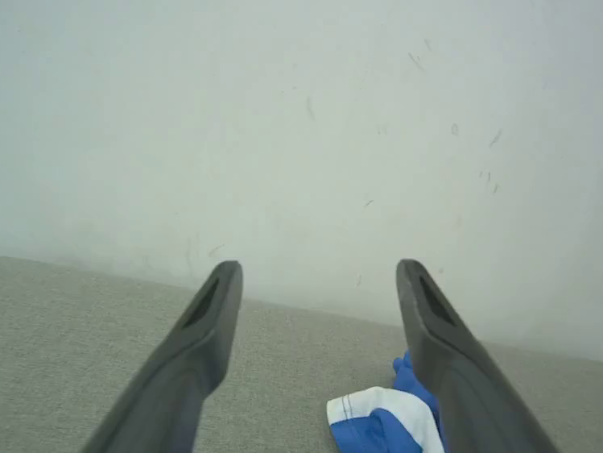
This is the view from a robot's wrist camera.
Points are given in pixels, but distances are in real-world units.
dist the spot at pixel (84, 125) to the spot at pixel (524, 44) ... 22.6 inches
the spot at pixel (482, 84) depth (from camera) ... 19.7 inches
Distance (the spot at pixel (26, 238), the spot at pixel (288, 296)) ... 15.1 inches
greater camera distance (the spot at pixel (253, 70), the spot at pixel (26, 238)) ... The spot at pixel (26, 238)
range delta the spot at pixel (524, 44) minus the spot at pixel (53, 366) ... 6.2 inches
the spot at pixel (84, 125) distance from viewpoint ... 20.4 inches
